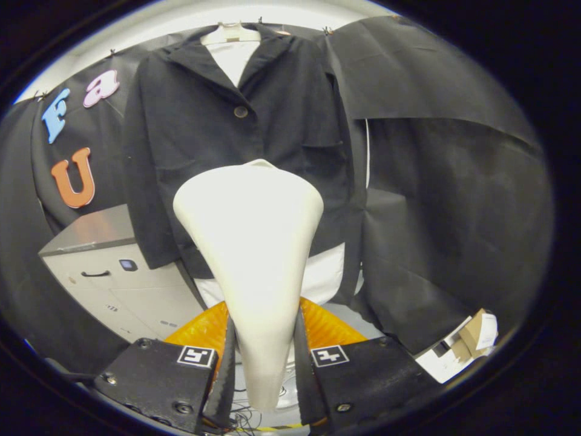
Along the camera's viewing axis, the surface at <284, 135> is 27.8cm out.
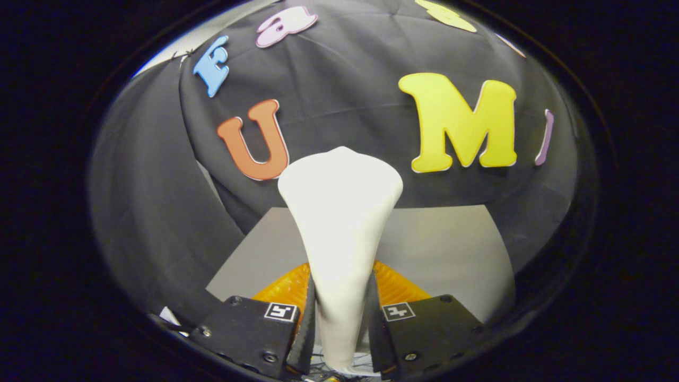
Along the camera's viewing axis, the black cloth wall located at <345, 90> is 34.8cm out.
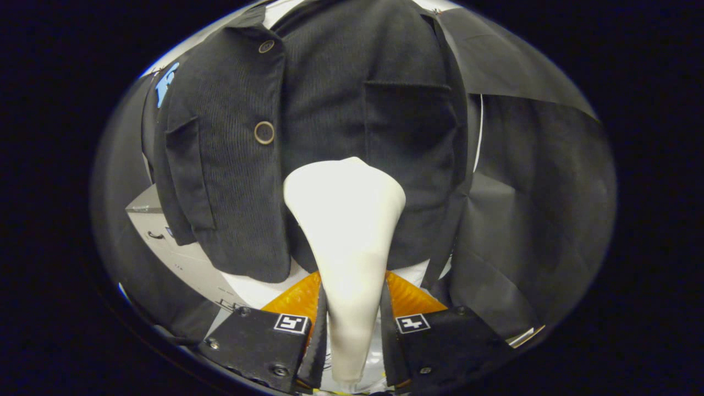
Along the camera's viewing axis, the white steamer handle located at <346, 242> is 11.7cm out.
